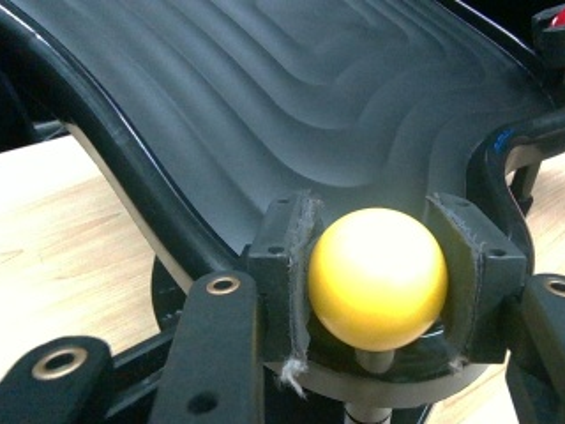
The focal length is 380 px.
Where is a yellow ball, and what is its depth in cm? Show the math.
Location: (376, 271)
Edges: (378, 209), (378, 350)
Size in pixels = 350 - 209 = 141 px
Real size ~ 3.3 cm
Distance = focal length * real size / size in pixels = 380 * 3.3 / 141 = 8.9 cm
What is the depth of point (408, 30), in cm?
27.0
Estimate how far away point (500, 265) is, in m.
0.074
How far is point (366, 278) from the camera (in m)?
0.082
